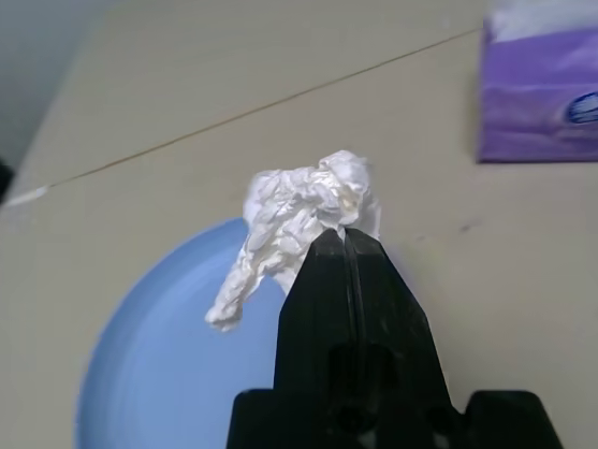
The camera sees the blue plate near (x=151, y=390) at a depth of 0.244 meters.
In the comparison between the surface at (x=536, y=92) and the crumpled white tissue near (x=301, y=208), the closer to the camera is the crumpled white tissue near (x=301, y=208).
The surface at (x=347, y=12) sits 0.498 meters from the camera.
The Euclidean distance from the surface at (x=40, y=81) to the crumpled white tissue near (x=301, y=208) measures 1.552 meters.
